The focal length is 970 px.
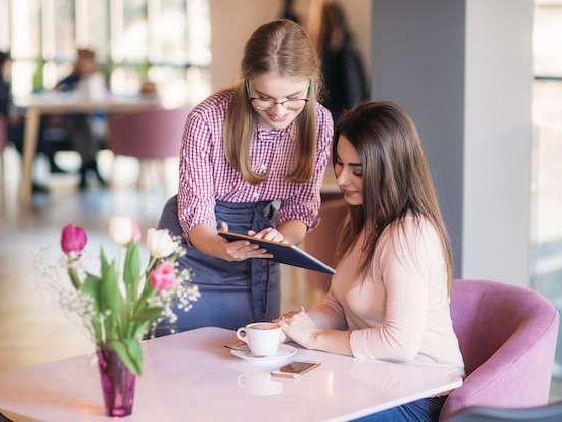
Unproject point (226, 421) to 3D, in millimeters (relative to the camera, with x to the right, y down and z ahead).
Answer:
(-107, 417, 1932)

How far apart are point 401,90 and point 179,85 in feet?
34.6

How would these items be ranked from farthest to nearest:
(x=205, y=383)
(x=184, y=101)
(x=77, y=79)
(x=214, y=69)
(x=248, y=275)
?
(x=184, y=101) > (x=77, y=79) > (x=214, y=69) > (x=248, y=275) > (x=205, y=383)

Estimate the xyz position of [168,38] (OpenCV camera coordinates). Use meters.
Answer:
(-1.65, -2.51, 14.25)

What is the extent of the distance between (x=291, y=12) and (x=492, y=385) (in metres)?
5.68

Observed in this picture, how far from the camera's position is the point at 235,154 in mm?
2902

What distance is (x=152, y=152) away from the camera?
975cm

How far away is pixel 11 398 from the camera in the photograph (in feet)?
6.96

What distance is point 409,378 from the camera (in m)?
2.21

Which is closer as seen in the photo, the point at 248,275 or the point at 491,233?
the point at 248,275

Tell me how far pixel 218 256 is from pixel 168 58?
38.7ft

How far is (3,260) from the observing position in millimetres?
7117

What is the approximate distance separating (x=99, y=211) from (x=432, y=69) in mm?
5788

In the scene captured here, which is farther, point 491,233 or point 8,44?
point 8,44

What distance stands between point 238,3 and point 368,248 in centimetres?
591

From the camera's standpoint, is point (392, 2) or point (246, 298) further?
point (392, 2)

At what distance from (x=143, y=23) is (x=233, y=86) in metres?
11.8

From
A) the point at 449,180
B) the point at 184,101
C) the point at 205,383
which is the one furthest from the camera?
the point at 184,101

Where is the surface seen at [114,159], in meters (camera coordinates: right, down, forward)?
(-1.97, -0.61, 11.56)

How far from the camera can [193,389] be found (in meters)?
2.15

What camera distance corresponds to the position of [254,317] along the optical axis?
310 centimetres

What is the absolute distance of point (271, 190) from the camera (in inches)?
119

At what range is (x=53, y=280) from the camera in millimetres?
1973
